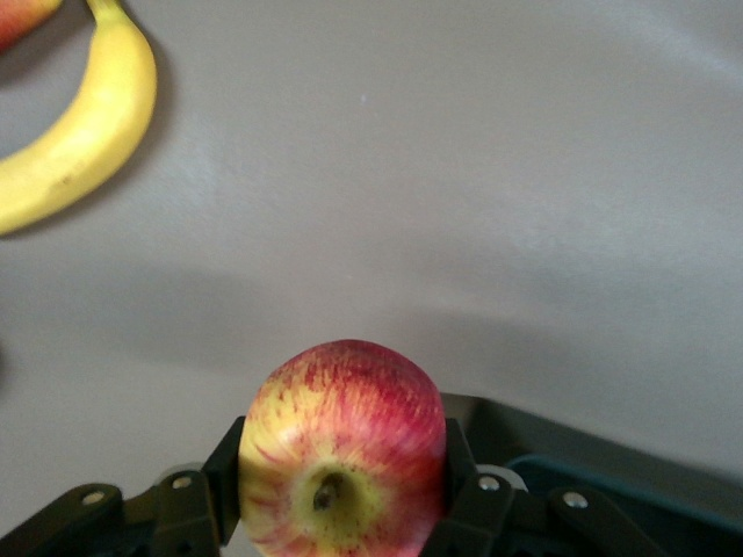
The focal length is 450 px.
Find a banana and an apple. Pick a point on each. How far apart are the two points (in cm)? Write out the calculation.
Banana: at (94, 138), depth ≈ 27.0 cm
Apple: at (344, 438), depth ≈ 12.1 cm
Gap in the image plane ≈ 20.7 cm
Depth gap = 27.0 − 12.1 = 14.9 cm
Distance = √(gap in the image plane² + depth gap²) = √(20.7² + 14.9²) = 25.5 cm
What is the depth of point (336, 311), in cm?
32.9
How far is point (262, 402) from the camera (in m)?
0.13
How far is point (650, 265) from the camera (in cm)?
33.4
